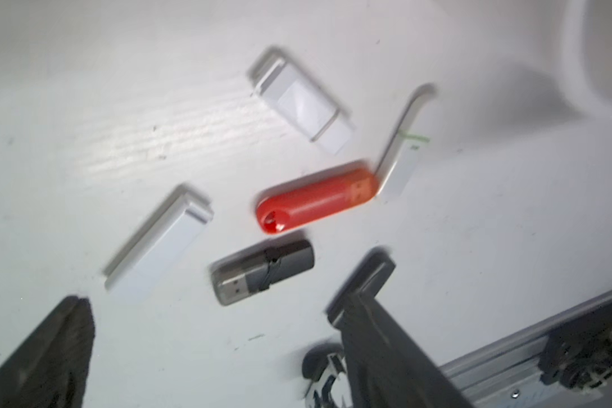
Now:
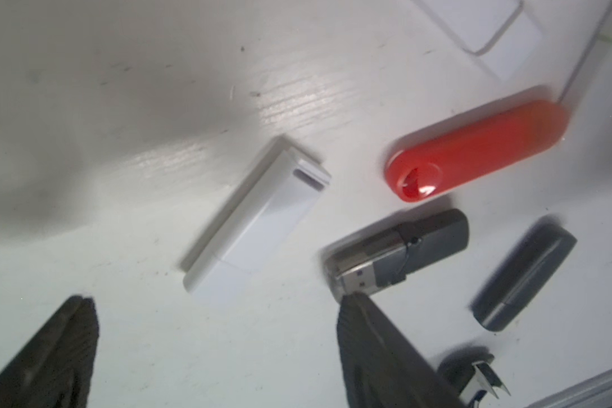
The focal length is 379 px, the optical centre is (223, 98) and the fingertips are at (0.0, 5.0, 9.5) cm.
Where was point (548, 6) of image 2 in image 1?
[357, 112]
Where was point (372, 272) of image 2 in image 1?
[245, 282]
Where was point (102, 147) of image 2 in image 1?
[51, 188]
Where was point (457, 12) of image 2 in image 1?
[296, 114]
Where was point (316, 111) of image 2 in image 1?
[205, 169]
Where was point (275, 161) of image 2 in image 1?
[174, 202]
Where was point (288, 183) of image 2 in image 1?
[182, 218]
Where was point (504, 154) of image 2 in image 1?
[337, 204]
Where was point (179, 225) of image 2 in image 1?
[104, 242]
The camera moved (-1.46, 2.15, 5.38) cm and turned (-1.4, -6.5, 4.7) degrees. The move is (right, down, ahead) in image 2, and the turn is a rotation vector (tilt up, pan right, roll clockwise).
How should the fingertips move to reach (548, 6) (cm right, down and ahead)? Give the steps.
In image 1: (357, 112)
Lens distortion: small
Without the rotation = (357, 112) rotated by (1.4, 6.5, -4.7) degrees = (408, 90)
Disparity in x = 408 - 548 = -140 px
Pixels from centre = 408 - 223 = 185 px
Depth = (focal length × move right - pixels from centre × move ahead) / disparity = (379 × (-1.46) - 185 × 5.38) / (-140) = (-553.34 - 995.3) / (-140) = -1548.64 / (-140) = 11.1 cm
Right of the camera ≈ 9.6 cm
Down from the camera ≈ -2.5 cm
Offset = (right, down, depth) - fingertips = (9.6, -2.5, 11.1) - (0.0, 5.0, 9.5) = (9.6, -7.5, 1.6) cm
Is that point where the fingertips would close? no
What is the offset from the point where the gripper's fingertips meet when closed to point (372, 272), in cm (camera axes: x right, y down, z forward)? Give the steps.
In image 1: (245, 282)
Lens distortion: small
Without the rotation = (245, 282) rotated by (1.4, 6.5, -4.7) degrees = (303, 269)
Disparity in x = 303 - 372 = -69 px
Pixels from centre = 303 - 223 = 80 px
Depth = (focal length × move right - pixels from centre × move ahead) / disparity = (379 × (-1.46) - 80 × 5.38) / (-69) = (-553.34 - 430.4) / (-69) = -983.74 / (-69) = 14.3 cm
Right of the camera ≈ 5.6 cm
Down from the camera ≈ 6.1 cm
Offset = (right, down, depth) - fingertips = (5.6, 6.1, 14.3) - (0.0, 5.0, 9.5) = (5.6, 1.1, 4.8) cm
Is that point where the fingertips would close? no
